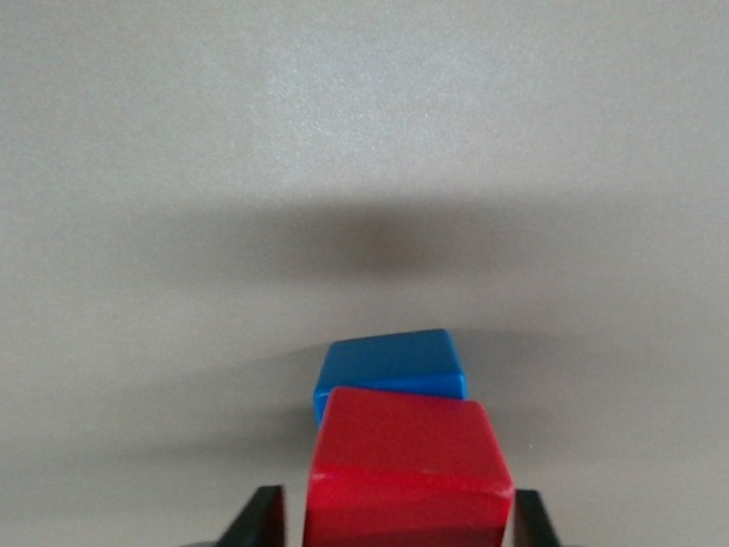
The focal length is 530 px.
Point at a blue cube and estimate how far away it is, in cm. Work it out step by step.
Location: (391, 369)
Endpoints: (317, 385), (458, 359)
Span in pixels = √((458 − 317)² + (385 − 359)²) = 143 px
Actual span ≈ 4.9 cm
Distance from the camera = focal length × actual span / span in pixels = 530 × 4.9 / 143 = 18.2 cm
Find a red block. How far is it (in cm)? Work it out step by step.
Location: (402, 516)
Endpoints: (307, 509), (504, 526)
Span in pixels = √((504 − 307)² + (526 − 509)²) = 198 px
Actual span ≈ 4.8 cm
Distance from the camera = focal length × actual span / span in pixels = 530 × 4.8 / 198 = 12.8 cm
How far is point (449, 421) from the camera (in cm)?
15.6
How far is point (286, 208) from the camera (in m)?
0.198
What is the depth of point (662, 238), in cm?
21.4
